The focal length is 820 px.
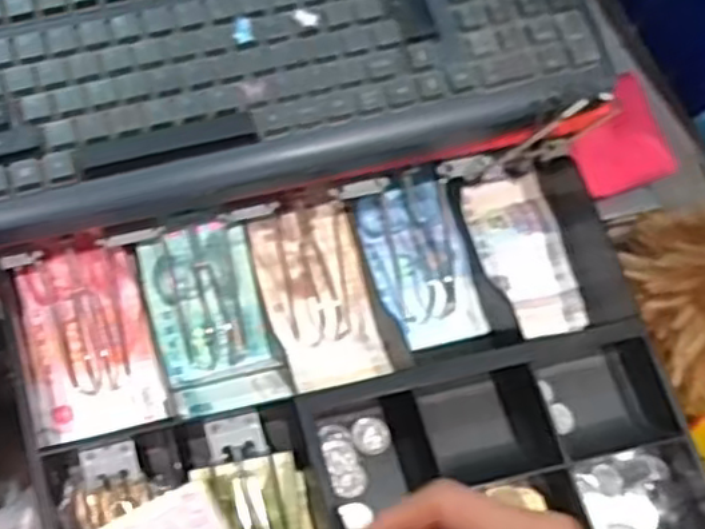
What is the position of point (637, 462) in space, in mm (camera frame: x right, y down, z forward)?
(163, 120, 525)

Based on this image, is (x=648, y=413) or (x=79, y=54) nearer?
(x=79, y=54)

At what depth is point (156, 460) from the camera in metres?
0.492

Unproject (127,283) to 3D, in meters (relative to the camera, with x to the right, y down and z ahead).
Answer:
(-0.144, 0.012, 0.515)

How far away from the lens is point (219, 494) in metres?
0.465

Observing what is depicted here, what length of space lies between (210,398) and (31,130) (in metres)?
0.191

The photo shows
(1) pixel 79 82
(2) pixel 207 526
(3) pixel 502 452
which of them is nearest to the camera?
(2) pixel 207 526

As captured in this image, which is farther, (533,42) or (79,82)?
(533,42)

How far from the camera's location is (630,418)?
54.4 cm

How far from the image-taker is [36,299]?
49.2cm

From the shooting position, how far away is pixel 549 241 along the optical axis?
1.965ft

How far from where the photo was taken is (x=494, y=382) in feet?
1.752

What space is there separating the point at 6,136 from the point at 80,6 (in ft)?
0.304

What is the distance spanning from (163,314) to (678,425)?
0.311 m

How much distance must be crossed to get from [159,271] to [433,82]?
0.196 metres

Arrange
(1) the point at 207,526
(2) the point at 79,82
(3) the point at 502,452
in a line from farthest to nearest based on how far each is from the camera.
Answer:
(3) the point at 502,452 > (2) the point at 79,82 > (1) the point at 207,526

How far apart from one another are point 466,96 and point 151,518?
30.8 cm

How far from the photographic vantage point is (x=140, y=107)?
1.534 ft

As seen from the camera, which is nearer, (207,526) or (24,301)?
(207,526)

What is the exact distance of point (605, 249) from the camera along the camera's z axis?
570 millimetres

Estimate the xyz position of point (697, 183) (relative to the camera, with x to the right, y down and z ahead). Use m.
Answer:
(0.256, -0.057, 0.727)

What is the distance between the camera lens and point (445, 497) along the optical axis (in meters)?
0.358

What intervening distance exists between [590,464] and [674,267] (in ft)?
0.664
